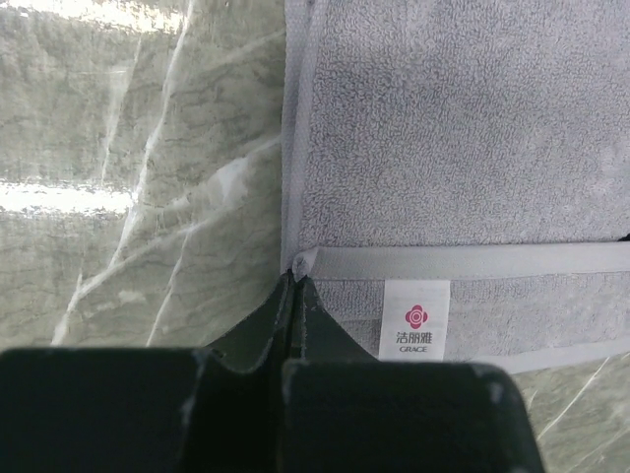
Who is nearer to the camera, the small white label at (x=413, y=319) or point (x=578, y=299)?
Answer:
the small white label at (x=413, y=319)
